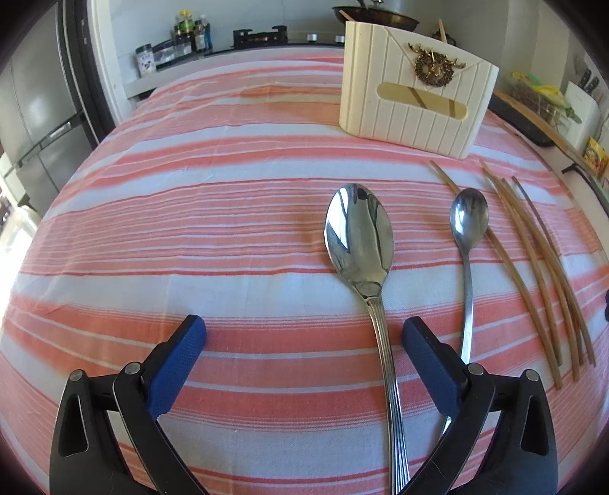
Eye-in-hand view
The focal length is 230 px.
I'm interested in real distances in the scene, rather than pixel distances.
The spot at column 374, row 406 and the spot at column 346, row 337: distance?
3.7 centimeters
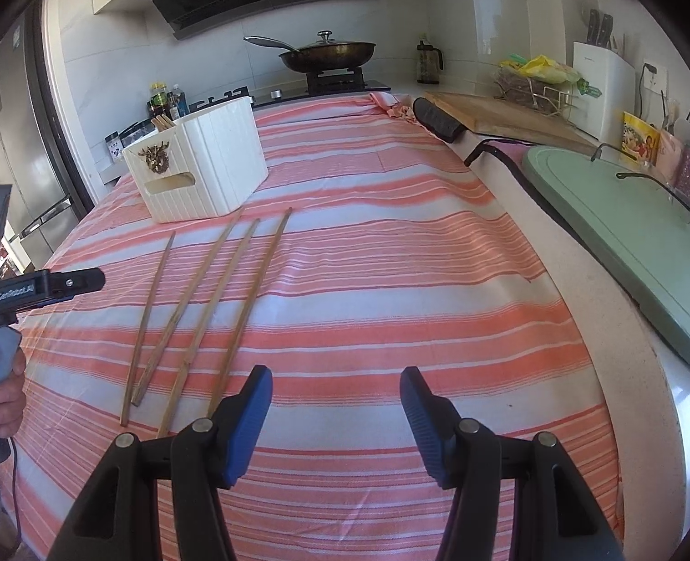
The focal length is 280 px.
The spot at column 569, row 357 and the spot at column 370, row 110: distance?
64.2 centimeters
